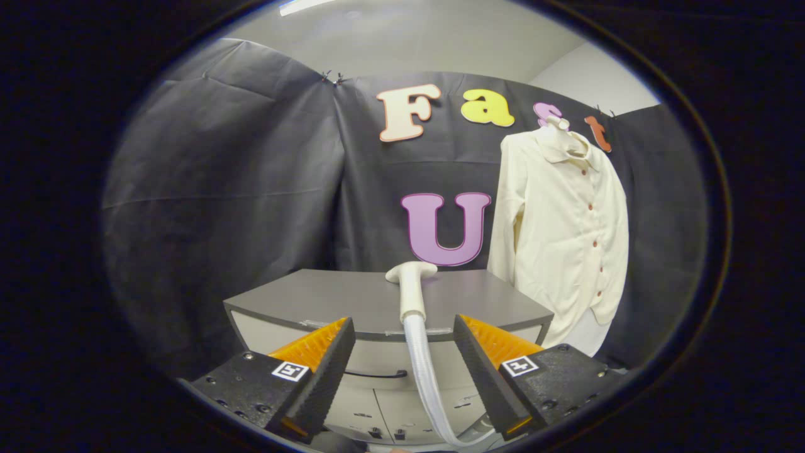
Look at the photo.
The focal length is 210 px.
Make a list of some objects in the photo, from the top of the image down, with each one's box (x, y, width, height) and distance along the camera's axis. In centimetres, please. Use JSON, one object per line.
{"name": "yellow letter a", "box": [461, 89, 54, 38], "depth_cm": 67.6}
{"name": "purple letter s", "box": [533, 103, 29, 23], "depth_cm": 65.4}
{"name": "purple letter U", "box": [401, 193, 90, 73], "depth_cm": 73.8}
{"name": "gray drawer cabinet", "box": [225, 269, 328, 176], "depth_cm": 21.7}

